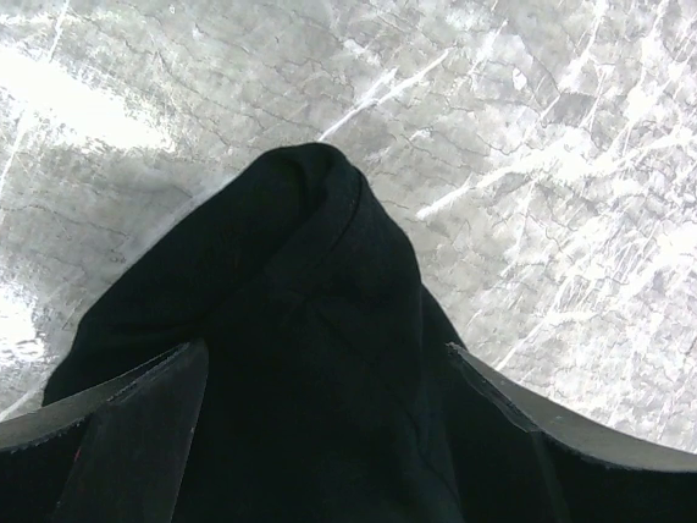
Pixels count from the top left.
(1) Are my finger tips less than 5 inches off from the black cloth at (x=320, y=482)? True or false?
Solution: True.
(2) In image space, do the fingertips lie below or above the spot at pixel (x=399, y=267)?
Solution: Below.
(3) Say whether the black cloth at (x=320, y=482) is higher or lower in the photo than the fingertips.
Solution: Lower.
